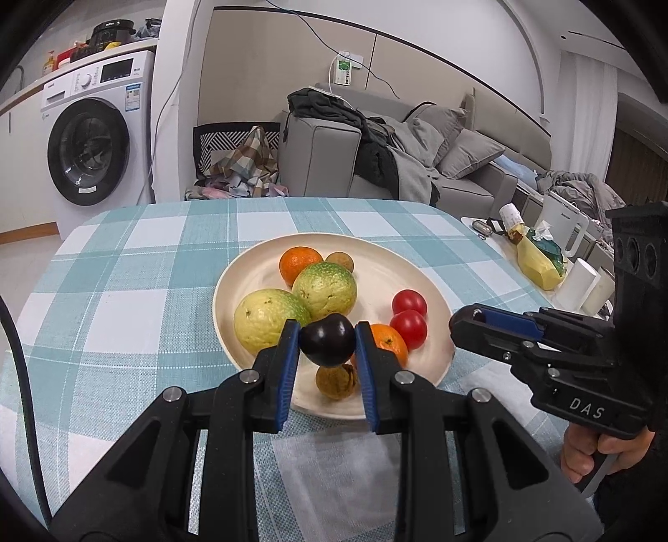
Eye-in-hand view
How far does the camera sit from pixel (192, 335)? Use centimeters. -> 17.4
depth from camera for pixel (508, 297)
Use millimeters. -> 282
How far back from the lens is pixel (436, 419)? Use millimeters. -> 58
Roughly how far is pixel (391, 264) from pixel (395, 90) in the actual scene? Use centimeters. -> 165.7
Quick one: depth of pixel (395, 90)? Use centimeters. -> 139.5
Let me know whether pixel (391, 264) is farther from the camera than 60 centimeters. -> Nope
